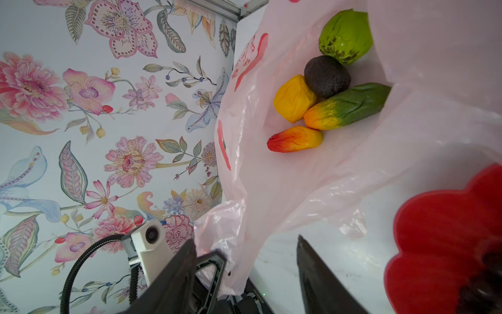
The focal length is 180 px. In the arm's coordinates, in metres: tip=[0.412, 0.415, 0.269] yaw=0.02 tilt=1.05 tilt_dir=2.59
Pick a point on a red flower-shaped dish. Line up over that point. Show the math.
Red flower-shaped dish: pixel (447, 224)
Spot straight below the gripper: (395, 190)
Error right in the image ~ 0.048 m
Error up in the image ~ -0.023 m
Image right, in the arm's axes = (cos(yaw), sin(yaw)) = (cos(0.02), sin(0.02)) = (1.000, 0.020)
Image up, in the arm's axes = (-sin(yaw), cos(yaw)) = (-0.020, 1.000)
Move = error right * image right + error up * image up = 0.048 * (1.000, 0.020) + (-0.023) * (-0.020, 1.000) = (0.048, -0.022) m
New position = tip + move = (0.412, 0.415) + (0.048, -0.022) = (0.460, 0.393) m
Length of the move = sqrt(0.048**2 + (-0.022)**2) = 0.053 m
Lined up to begin with (within 0.02 m)? 0.053 >= 0.02, so no
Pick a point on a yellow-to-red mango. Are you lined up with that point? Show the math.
Yellow-to-red mango: pixel (297, 139)
Spot straight below the gripper: (395, 190)
Error right in the image ~ -0.130 m
Error up in the image ~ 0.072 m
Image right, in the arm's axes = (cos(yaw), sin(yaw)) = (cos(0.02), sin(0.02)) = (1.000, 0.020)
Image up, in the arm's axes = (-sin(yaw), cos(yaw)) = (-0.020, 1.000)
Move = error right * image right + error up * image up = -0.130 * (1.000, 0.020) + 0.072 * (-0.020, 1.000) = (-0.131, 0.069) m
New position = tip + move = (0.412, 0.415) + (-0.131, 0.069) = (0.281, 0.484) m
Length of the move = sqrt((-0.131)**2 + 0.069**2) = 0.148 m
Lined up (within 0.02 m)? 0.148 >= 0.02, so no
